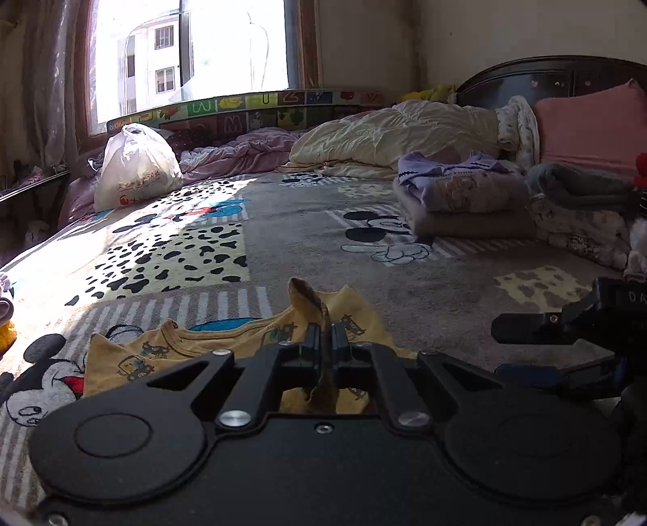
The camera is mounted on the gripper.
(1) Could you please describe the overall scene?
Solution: The photograph shows a sunlit bedroom with a large bed covered by a grey sheet bearing cartoon mouse designs. Folded textiles, a quilt, a pink pillow and a white plastic bag rest on the bed near a bright window. In the foreground, a black gripper holds a yellow patterned garment.
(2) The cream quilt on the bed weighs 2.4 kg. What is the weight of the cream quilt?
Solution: The cream quilt weighs 2.4 kg.
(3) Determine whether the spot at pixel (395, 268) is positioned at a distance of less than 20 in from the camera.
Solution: yes
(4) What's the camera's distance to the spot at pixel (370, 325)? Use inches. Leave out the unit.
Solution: 10.8
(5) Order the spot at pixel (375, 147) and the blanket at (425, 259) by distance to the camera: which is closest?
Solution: blanket at (425, 259)
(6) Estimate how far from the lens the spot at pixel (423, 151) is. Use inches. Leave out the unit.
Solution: 34.0
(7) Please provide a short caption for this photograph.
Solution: A black robotic gripper holds a piece of fabric above a bed with bedding and folded textiles.
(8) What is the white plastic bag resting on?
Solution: The white plastic bag is resting on the bed.
